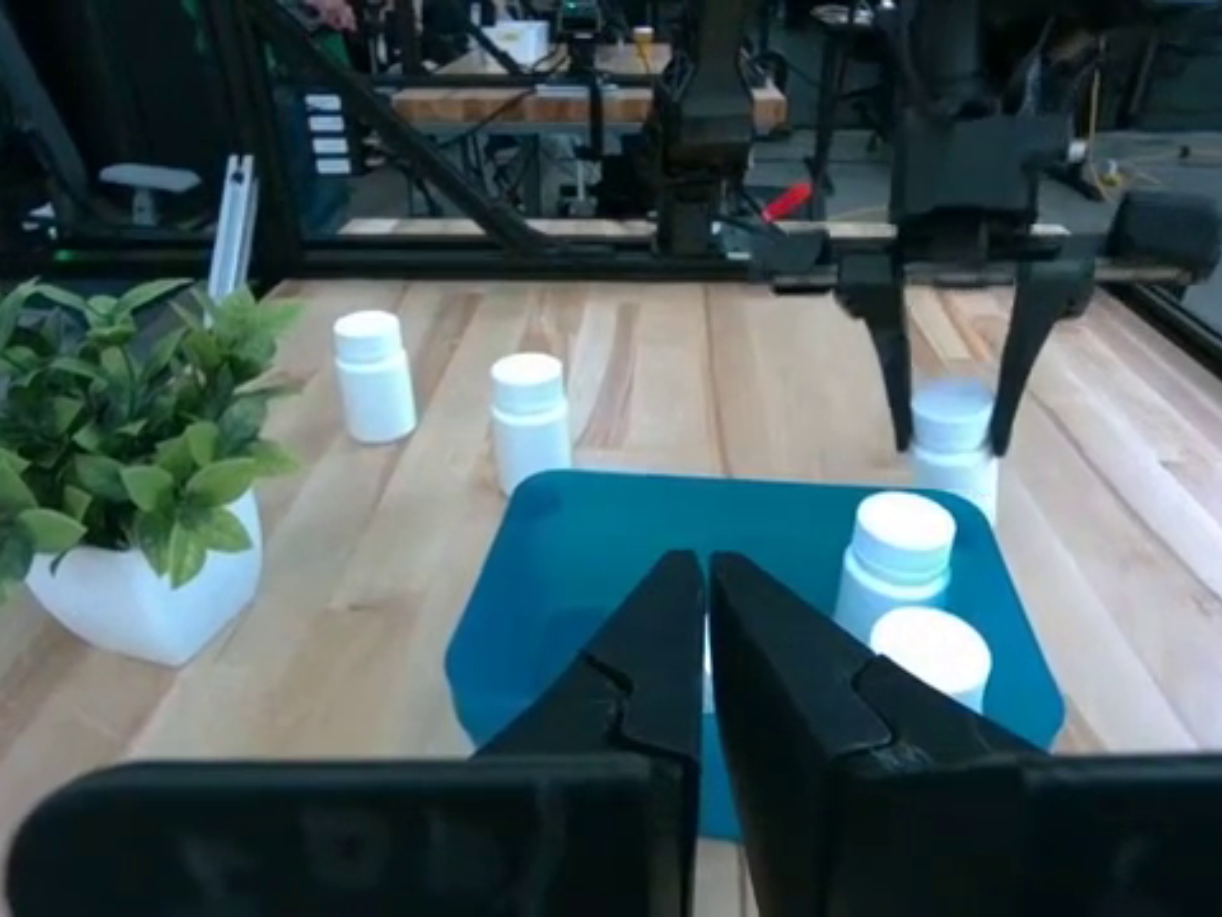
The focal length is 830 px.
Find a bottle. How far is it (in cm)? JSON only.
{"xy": [372, 360], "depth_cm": 46.9}
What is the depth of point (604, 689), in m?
0.068
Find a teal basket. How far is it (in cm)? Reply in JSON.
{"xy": [591, 523], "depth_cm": 34.8}
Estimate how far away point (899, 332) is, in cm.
36.0
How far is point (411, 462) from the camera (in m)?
0.477
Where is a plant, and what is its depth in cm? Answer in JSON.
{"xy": [105, 457], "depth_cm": 29.0}
